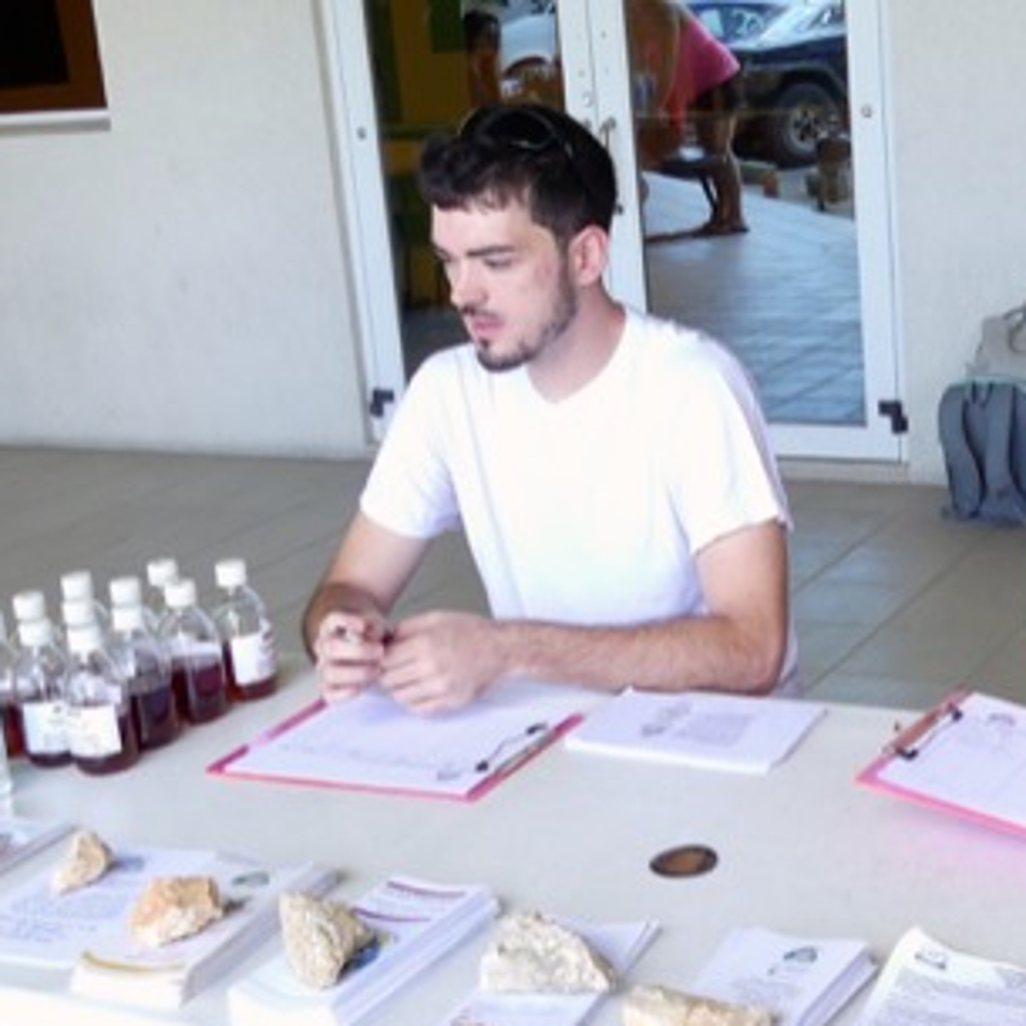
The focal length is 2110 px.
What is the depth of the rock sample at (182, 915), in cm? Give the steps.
Edges: (128, 912), (225, 912)
True size ≈ 7.7 cm
Size in pixels = 225 - 128 = 97 px
Distance from the camera = focal length · true size / size in pixels = 2110 · 7.7 / 97 = 167.5 cm
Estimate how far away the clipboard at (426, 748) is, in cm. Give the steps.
Edges: (209, 769), (596, 699)
True size ≈ 39.3 cm
Size in pixels = √((596 - 209)² + (769 - 699)²) = 393 px
Distance from the camera = focal length · true size / size in pixels = 2110 · 39.3 / 393 = 211.0 cm
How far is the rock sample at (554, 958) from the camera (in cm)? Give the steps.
Edges: (478, 969), (612, 969)
True size ≈ 9.9 cm
Size in pixels = 612 - 478 = 134 px
Distance from the camera = focal length · true size / size in pixels = 2110 · 9.9 / 134 = 155.9 cm
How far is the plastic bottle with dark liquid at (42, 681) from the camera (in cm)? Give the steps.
Edges: (38, 616), (45, 766)
True size ≈ 15.1 cm
Size in pixels = √((45 - 38)² + (766 - 616)²) = 150 px
Distance from the camera = focal length · true size / size in pixels = 2110 · 15.1 / 150 = 212.4 cm
